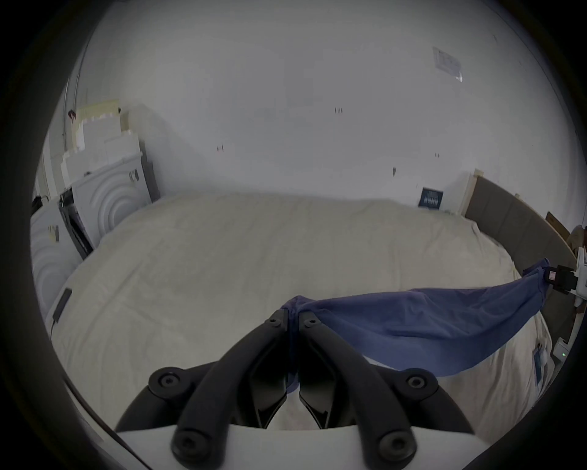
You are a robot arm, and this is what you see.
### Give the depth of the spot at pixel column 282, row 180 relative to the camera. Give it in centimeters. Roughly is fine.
approximately 92 cm

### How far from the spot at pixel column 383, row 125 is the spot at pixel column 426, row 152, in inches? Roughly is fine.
approximately 12 in

